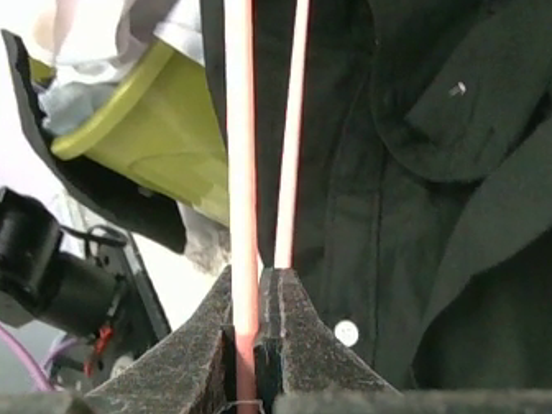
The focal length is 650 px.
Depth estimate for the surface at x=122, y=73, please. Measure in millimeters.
It's 332 mm away.

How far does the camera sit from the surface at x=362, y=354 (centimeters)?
The camera is 31.1 cm from the surface at x=362, y=354.

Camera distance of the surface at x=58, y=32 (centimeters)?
About 30.3 cm from the camera.

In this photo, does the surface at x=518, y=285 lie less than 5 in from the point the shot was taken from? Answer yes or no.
No.

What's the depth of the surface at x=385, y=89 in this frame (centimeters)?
32.1 cm.

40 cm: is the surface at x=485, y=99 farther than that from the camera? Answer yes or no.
No.

